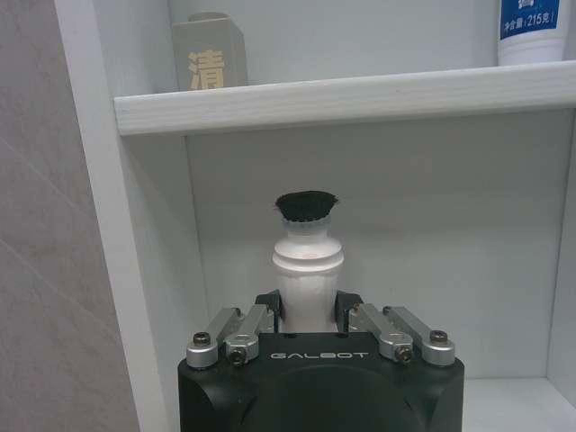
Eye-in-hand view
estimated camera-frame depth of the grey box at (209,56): 17.1 cm
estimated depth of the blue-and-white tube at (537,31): 17.4 cm
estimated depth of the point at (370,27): 20.8 cm
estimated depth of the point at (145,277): 16.7 cm
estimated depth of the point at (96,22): 13.4 cm
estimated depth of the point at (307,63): 21.4 cm
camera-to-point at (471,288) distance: 24.0 cm
